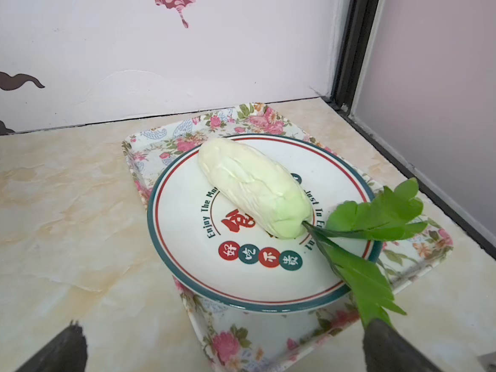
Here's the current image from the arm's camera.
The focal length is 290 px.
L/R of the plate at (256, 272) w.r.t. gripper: Right.
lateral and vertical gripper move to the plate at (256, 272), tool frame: Right by 0.02 m; down by 0.08 m.
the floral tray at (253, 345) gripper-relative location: Right by 0.02 m; down by 0.09 m; forward by 0.06 m.
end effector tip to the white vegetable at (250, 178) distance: 0.17 m.
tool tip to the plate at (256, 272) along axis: 0.11 m.
